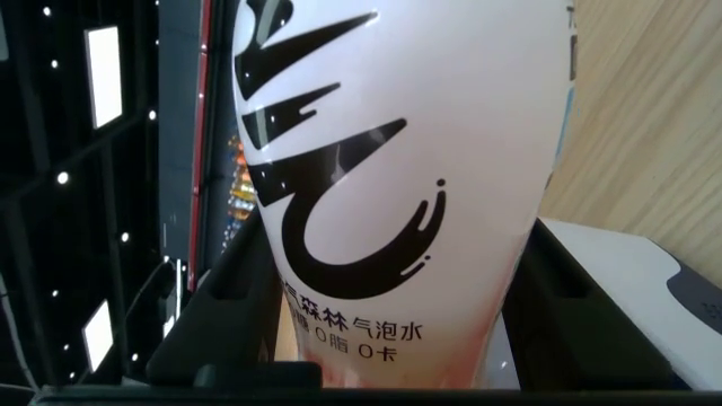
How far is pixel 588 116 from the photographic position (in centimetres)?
23.1

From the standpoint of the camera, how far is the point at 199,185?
1940 mm

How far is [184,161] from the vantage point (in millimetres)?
2001

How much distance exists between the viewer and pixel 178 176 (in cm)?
202.9
